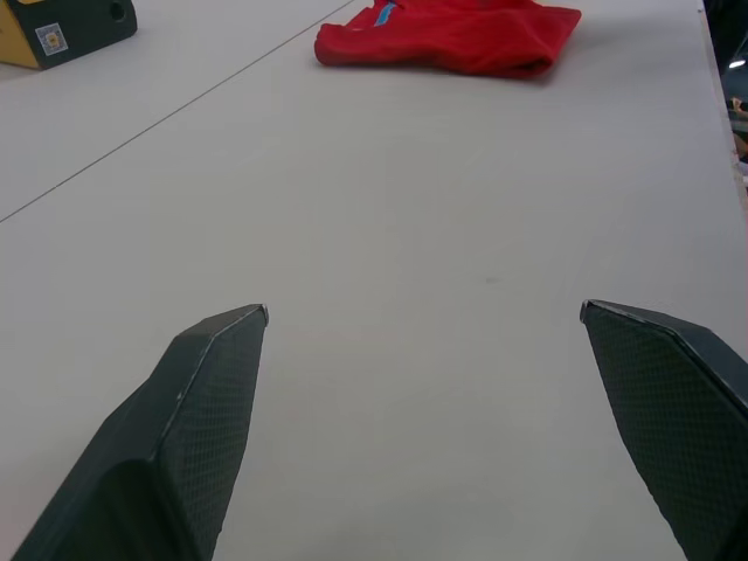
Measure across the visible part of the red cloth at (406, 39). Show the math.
Physical size ≈ 22.2 cm
Edges: (317, 39), (567, 39)
Size in the image = 567 − 317 = 250 px
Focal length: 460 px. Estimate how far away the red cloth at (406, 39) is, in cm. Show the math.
Depth = focal length × physical size / size in the image = 460 × 22.2 / 250 = 40.8 cm
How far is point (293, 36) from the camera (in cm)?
50.6
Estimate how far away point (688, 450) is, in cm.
6.7
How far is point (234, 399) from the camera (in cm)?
7.8
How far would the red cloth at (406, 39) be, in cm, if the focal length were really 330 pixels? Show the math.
Depth = focal length × physical size / size in the image = 330 × 22.2 / 250 = 29.3 cm
